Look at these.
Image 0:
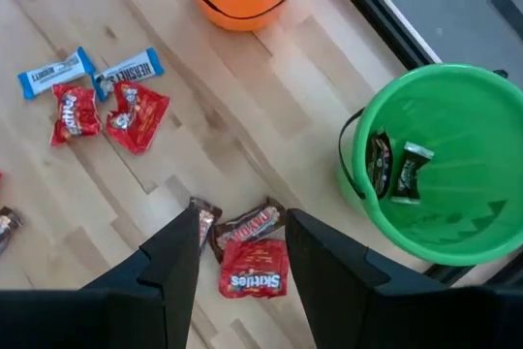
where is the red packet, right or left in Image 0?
Left.
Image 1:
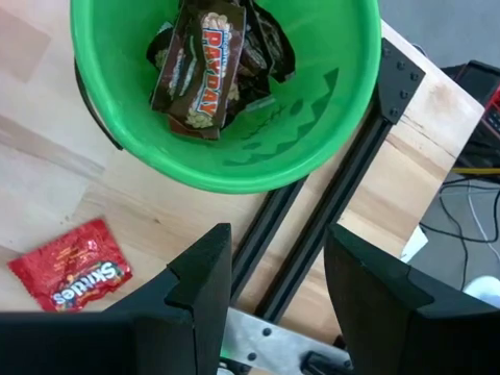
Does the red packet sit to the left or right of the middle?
Left.
